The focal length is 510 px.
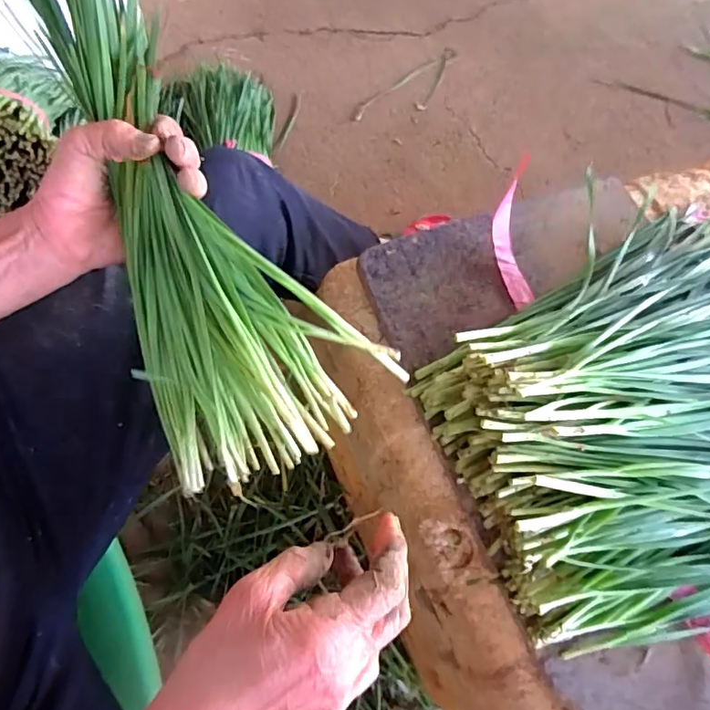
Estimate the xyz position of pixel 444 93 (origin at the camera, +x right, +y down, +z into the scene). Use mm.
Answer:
(180, -541, 1072)

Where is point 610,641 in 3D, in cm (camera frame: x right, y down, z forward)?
(17.3, 19.7, 36.7)

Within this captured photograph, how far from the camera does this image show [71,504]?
1.159 ft

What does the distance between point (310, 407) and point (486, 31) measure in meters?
1.187

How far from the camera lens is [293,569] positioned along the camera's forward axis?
0.268 meters

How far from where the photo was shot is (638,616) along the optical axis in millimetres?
370

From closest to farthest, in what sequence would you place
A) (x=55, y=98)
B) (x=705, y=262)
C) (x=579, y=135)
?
(x=705, y=262)
(x=55, y=98)
(x=579, y=135)

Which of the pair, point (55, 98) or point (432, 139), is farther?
point (432, 139)

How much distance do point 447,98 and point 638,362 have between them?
890mm

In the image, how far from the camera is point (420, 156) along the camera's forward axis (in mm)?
995

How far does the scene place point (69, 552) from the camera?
13.61 inches

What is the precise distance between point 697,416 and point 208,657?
0.334 meters

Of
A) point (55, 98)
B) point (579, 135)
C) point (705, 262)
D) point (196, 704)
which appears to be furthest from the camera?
point (579, 135)

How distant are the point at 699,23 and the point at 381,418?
1.374m

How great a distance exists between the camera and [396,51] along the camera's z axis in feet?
3.734

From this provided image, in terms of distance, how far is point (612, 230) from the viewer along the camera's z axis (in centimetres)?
51.2

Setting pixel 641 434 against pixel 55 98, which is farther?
pixel 55 98

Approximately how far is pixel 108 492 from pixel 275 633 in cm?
20.6

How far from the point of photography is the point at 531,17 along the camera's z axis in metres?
1.208

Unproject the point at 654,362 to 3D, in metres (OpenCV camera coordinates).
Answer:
(0.197, 0.005, 0.358)

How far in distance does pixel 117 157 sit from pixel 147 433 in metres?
0.217

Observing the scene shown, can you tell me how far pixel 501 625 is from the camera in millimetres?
386

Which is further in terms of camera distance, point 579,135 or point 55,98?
point 579,135
